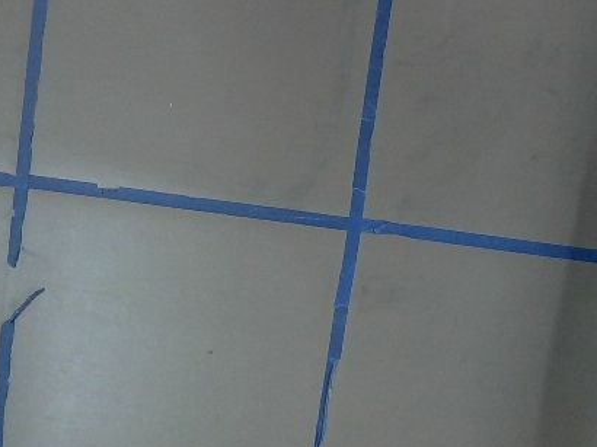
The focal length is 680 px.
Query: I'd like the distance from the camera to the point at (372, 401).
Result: 51.3 cm
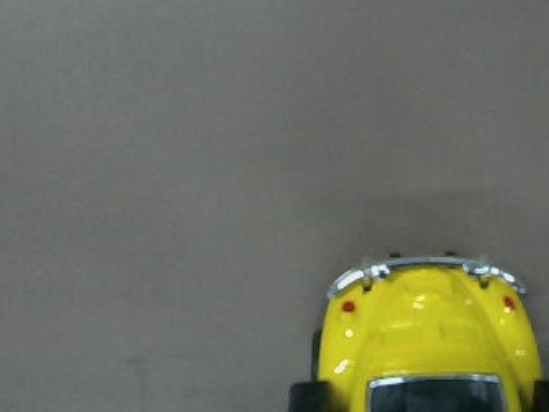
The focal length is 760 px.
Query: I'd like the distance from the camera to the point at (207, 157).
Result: 16.6 cm
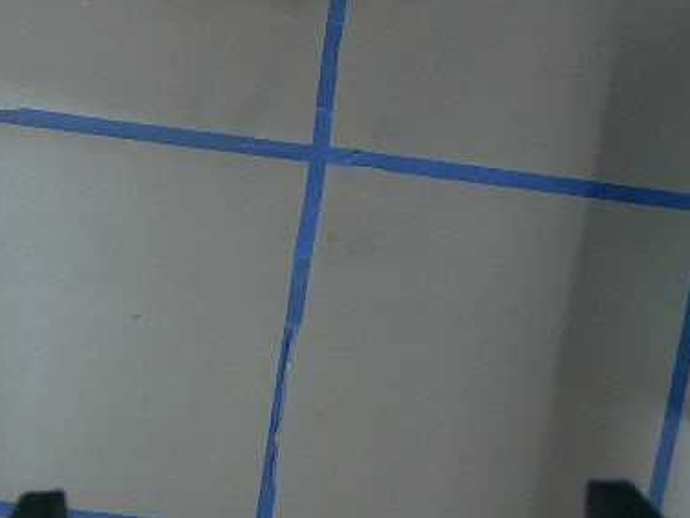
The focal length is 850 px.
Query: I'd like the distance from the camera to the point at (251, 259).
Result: 50.4 cm
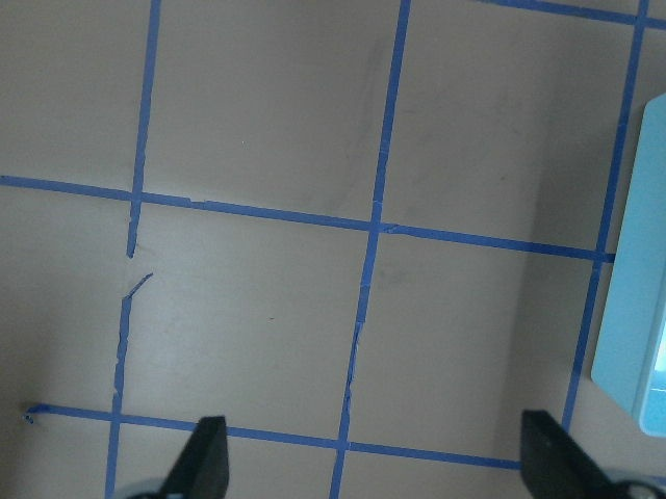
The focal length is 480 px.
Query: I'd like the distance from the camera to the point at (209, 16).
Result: 47.7 cm
